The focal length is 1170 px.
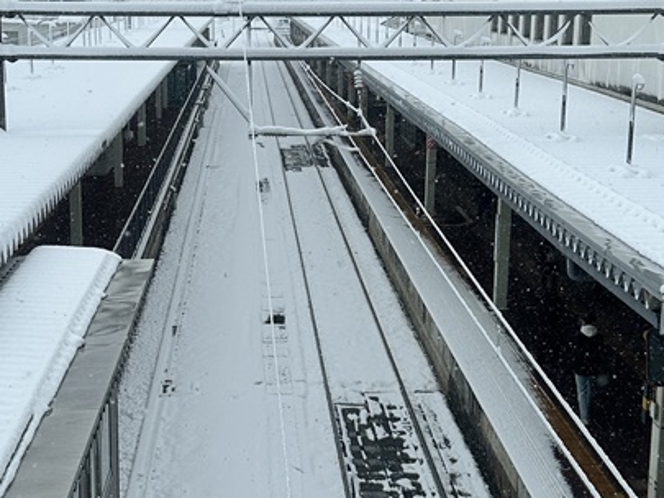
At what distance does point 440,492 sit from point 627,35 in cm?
1057

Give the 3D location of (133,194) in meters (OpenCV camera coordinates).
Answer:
(-3.81, -1.06, 22.27)

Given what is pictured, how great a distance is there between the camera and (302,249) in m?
19.8

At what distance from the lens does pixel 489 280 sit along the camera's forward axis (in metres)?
17.1

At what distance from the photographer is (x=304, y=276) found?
18.0 m

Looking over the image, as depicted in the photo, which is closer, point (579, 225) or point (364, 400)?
point (579, 225)

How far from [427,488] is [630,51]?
6615mm

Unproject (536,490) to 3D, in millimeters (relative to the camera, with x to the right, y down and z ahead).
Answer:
(1644, 1944, 9594)

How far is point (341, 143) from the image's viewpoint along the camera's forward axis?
31.5 meters

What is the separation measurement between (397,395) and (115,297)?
5.51 meters

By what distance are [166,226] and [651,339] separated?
14021mm

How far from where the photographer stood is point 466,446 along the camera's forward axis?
11.5 metres

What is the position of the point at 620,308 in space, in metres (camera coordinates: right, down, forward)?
(3.67, 0.76, 15.19)

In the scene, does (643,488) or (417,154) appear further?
(417,154)

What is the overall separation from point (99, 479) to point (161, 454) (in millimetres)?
3902

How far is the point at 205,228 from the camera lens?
2129 cm

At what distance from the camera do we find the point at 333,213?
2316 cm

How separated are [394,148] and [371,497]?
799 inches

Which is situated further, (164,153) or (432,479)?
(164,153)

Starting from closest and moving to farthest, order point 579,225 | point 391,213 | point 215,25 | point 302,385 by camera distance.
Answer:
point 579,225, point 302,385, point 391,213, point 215,25

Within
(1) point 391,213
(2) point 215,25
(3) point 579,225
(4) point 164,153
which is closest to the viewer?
(3) point 579,225

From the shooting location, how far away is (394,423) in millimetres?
12065

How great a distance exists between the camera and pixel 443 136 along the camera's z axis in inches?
592
